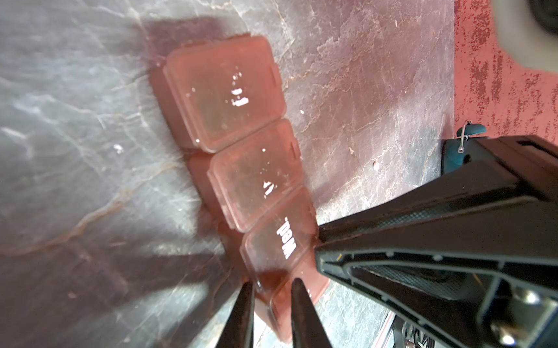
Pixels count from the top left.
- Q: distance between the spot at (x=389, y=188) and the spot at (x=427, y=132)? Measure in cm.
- 14.0 cm
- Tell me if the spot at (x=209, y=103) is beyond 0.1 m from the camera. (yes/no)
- no
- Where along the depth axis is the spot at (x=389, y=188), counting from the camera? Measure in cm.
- 22.9 cm
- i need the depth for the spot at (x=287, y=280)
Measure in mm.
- 94 mm
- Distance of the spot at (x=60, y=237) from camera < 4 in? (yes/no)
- yes
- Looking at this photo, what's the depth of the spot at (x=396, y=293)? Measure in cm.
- 10.1 cm
